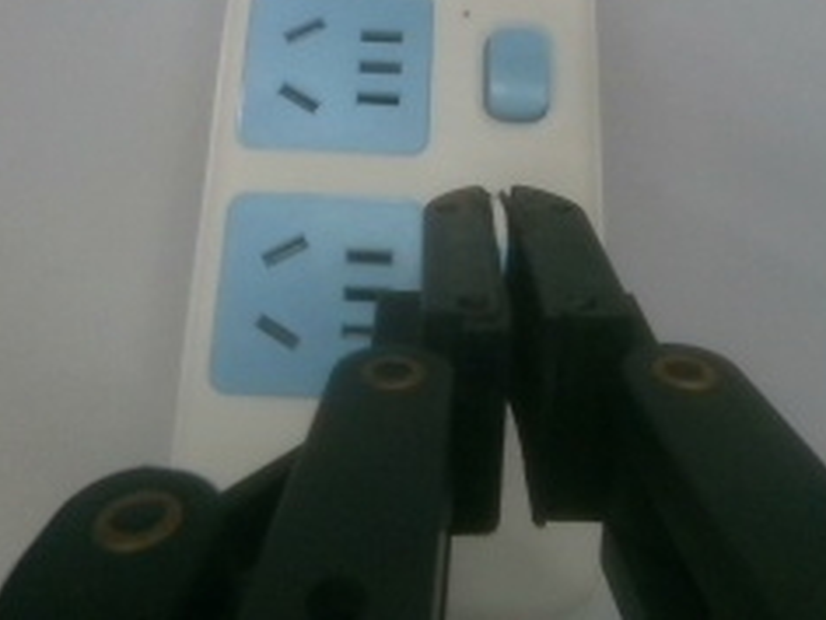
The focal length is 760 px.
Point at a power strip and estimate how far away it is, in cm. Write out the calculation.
Position in the image: (407, 47)
Endpoints: (217, 110), (595, 157)
Size in pixels = sqrt((595 - 217)^2 + (157 - 110)^2) = 381 px
Actual size: about 6.9 cm
Distance = focal length * actual size / size in pixels = 760 * 6.9 / 381 = 13.8 cm
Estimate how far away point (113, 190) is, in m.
0.162
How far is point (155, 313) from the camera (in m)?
0.155
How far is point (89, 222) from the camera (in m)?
0.159
